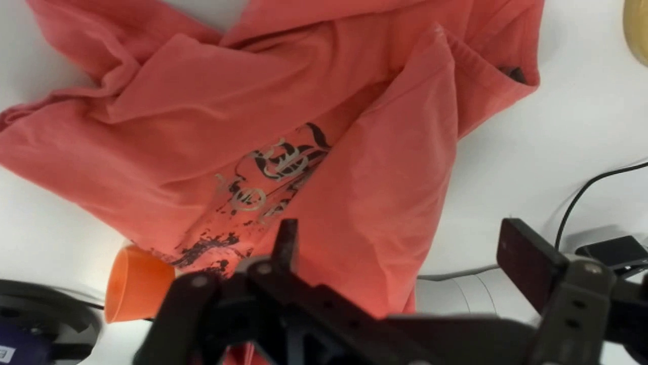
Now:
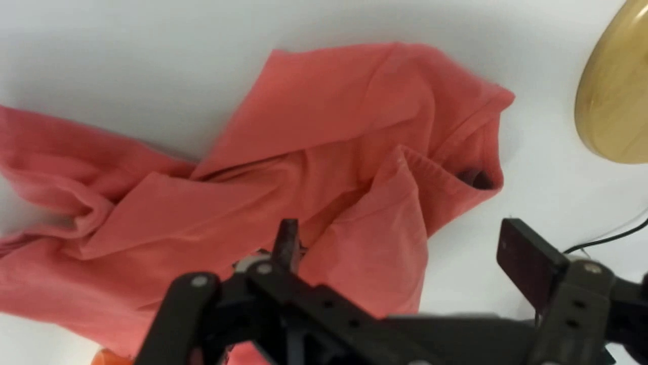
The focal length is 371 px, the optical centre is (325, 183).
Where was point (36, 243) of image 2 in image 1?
[64, 103]
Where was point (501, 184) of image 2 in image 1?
[537, 85]
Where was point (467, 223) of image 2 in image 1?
[495, 136]
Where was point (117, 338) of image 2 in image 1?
[142, 228]
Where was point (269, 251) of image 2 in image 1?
[293, 146]
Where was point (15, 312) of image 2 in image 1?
[44, 179]
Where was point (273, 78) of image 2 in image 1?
out of view
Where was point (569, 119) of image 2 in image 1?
[617, 15]
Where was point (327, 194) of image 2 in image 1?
[356, 80]
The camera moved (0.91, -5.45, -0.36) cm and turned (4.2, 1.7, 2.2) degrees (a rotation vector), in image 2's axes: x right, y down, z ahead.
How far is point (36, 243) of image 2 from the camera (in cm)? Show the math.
Same point in image 1: (64, 103)
Lens distortion: small
With the camera's turn undone = (64, 103) rotated by (-4.2, -1.7, -2.2) degrees = (48, 140)
Disparity in y = 140 − 243 = -103 px
Pixels from centre = 140 − 183 = -43 px
Depth = (focal length × move down − pixels from centre × move ahead) ÷ disparity = (371 × (-5.45) − (-43) × (-0.36)) ÷ (-103) = (-2021.95 − 15.48) ÷ (-103) = -2037.43 ÷ (-103) = 19.8 cm
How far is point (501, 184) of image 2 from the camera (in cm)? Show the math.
Same point in image 1: (537, 85)
Lens distortion: small
With the camera's turn undone = (537, 85) rotated by (-4.2, -1.7, -2.2) degrees = (516, 107)
Disparity in y = 107 − 184 = -77 px
Pixels from centre = 107 − 183 = -76 px
Depth = (focal length × move down − pixels from centre × move ahead) ÷ disparity = (371 × (-5.45) − (-76) × (-0.36)) ÷ (-77) = (-2021.95 − 27.36) ÷ (-77) = -2049.31 ÷ (-77) = 26.6 cm
